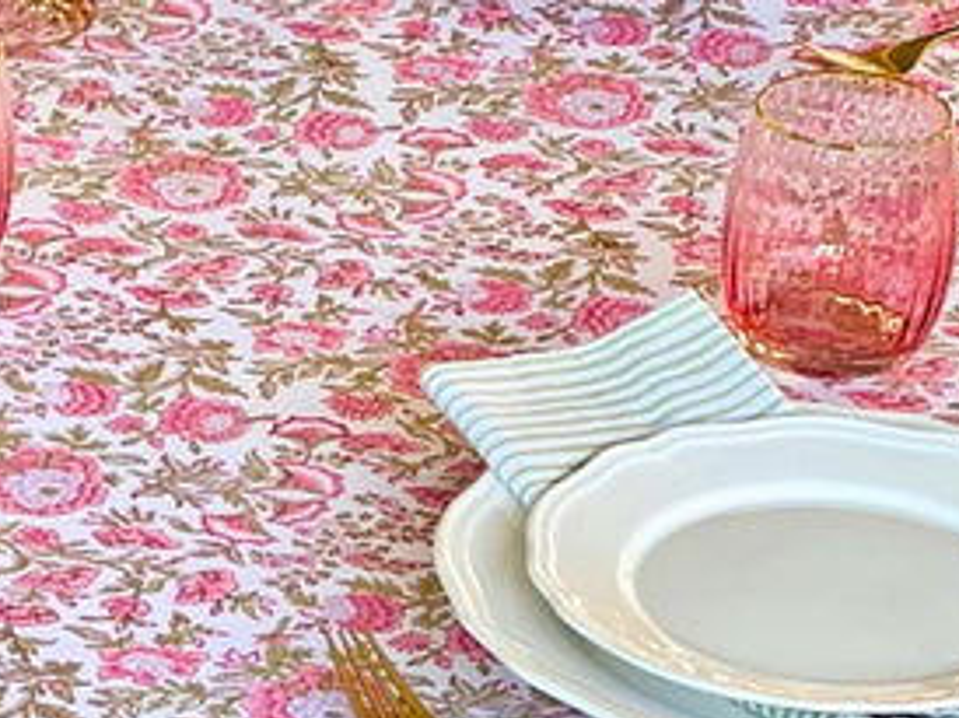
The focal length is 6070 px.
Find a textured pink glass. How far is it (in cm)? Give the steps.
Pixel: (841, 222)
Edges: (817, 373), (866, 78)
Size in the image = √((866 - 817)² + (373 - 78)²) = 299 px
Real size ≈ 11.1 cm
Depth = focal length · real size / size in the image = 6070 · 11.1 / 299 = 225.3 cm
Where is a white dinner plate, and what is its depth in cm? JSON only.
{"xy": [838, 565], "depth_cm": 212.7}
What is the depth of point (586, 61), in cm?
254.0
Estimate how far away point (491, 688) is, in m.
2.073
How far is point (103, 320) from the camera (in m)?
2.297
